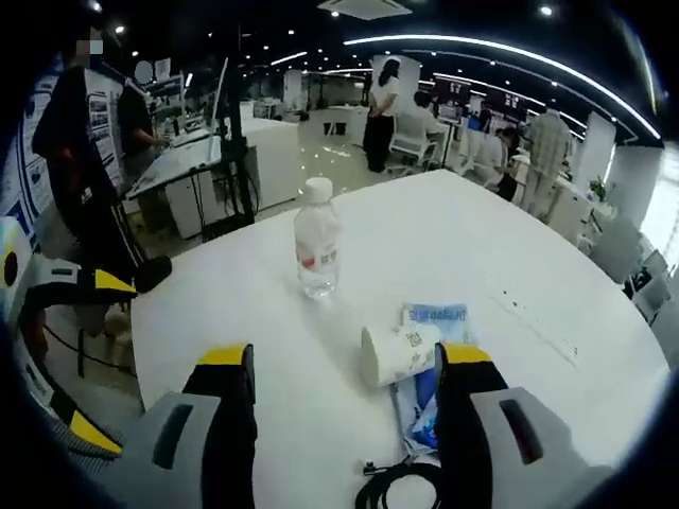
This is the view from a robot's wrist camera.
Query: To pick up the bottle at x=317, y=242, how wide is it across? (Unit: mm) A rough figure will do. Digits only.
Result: 55
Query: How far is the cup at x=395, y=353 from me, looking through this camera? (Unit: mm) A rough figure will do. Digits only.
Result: 200
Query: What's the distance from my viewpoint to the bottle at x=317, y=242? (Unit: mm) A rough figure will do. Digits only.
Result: 263
